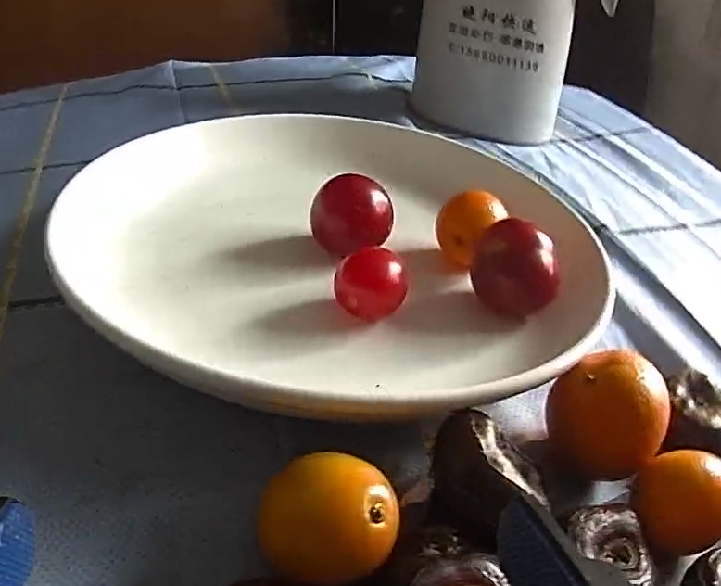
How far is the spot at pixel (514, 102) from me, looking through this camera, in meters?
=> 0.463
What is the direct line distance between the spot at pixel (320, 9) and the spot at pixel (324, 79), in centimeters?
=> 69.0
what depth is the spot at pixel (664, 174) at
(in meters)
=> 0.479
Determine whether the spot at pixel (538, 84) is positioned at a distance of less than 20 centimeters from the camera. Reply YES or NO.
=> NO.
